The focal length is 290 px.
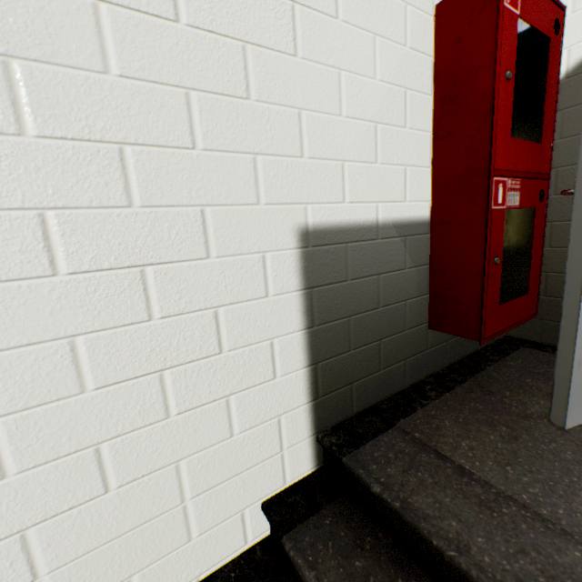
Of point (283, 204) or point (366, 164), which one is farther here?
point (366, 164)

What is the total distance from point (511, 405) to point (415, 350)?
488 millimetres

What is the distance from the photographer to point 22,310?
2.39ft

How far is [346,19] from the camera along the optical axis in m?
1.12

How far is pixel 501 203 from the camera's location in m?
1.37

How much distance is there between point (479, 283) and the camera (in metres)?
1.40

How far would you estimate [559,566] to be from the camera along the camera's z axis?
29.9 inches

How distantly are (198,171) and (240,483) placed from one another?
115 cm

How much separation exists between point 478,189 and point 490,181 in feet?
0.19

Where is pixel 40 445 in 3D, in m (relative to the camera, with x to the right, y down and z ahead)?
(-0.67, 0.41, 0.78)

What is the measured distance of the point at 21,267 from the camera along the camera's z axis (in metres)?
0.72

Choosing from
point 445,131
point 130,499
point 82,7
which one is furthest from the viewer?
point 445,131

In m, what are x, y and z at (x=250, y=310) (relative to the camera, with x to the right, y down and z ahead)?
(-0.15, 0.07, 1.06)

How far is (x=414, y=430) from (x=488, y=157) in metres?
1.25

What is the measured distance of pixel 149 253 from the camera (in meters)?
0.86

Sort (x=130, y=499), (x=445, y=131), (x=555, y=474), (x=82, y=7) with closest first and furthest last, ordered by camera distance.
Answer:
(x=82, y=7) < (x=130, y=499) < (x=555, y=474) < (x=445, y=131)

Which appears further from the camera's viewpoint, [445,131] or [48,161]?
[445,131]

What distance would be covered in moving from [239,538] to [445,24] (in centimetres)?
241

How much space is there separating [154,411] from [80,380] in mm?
233

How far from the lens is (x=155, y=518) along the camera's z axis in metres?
0.97

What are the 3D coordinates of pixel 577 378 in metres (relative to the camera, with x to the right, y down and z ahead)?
(1.17, 0.36, 1.19)

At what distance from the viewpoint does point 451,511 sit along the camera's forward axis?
923 millimetres

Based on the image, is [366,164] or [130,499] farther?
[366,164]
